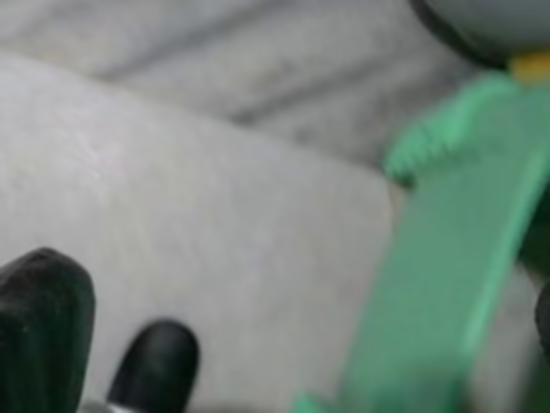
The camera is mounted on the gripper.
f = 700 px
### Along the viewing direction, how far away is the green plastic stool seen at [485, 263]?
The camera is 40.3 cm from the green plastic stool seen at [485, 263].

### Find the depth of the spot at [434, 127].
Close to 56.6 cm.

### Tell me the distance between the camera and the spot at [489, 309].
It's about 39.0 cm away.

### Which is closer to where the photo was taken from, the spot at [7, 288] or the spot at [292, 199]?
The spot at [7, 288] is in front.

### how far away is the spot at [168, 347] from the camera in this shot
63.7 cm from the camera.

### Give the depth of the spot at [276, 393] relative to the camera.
The spot at [276, 393] sits about 66.1 cm away.

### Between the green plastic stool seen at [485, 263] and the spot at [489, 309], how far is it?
roughly 2.8 cm

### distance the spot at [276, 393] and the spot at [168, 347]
The distance is about 11.4 cm.

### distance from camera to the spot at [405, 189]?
The spot at [405, 189] sits about 68.6 cm away.

